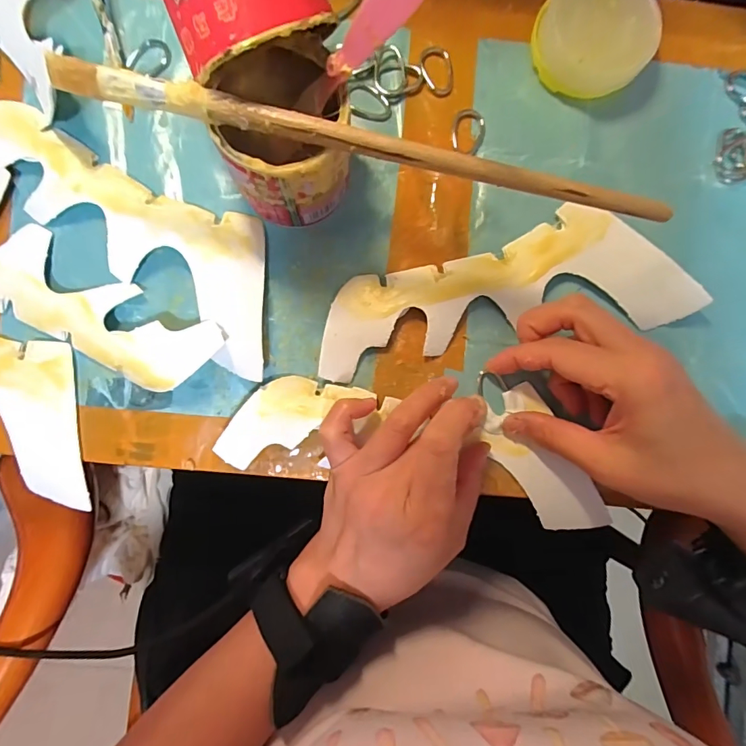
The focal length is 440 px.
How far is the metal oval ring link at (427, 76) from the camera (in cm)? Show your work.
Opposite edges: (430, 47), (444, 97)
Actual size across the line of sight: about 3.1 cm
Apparent size = sqrt((444 - 430)^2 + (97 - 47)^2) = 52 px
Distance = focal length * actual size / apparent size = 440 * 3.1 / 52 = 26.2 cm
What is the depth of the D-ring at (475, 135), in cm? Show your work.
Opposite edges: (468, 108), (468, 154)
Actual size across the line of sight: about 2.8 cm
Apparent size = 154 - 108 = 46 px
Distance = focal length * actual size / apparent size = 440 * 2.8 / 46 = 26.8 cm
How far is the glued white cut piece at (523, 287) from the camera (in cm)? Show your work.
Opposite edges: (318, 365), (710, 294)
Actual size across the line of sight: about 23.5 cm
Apparent size = sqrt((710 - 318)^2 + (365 - 294)^2) = 398 px
Distance = focal length * actual size / apparent size = 440 * 23.5 / 398 = 26.0 cm
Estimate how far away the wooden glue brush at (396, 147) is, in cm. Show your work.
Opposite edges: (47, 68), (662, 203)
Actual size across the line of sight: about 26.4 cm
Apparent size = sqrt((662 - 47)^2 + (203 - 68)^2) = 630 px
Distance = focal length * actual size / apparent size = 440 * 26.4 / 630 = 18.4 cm
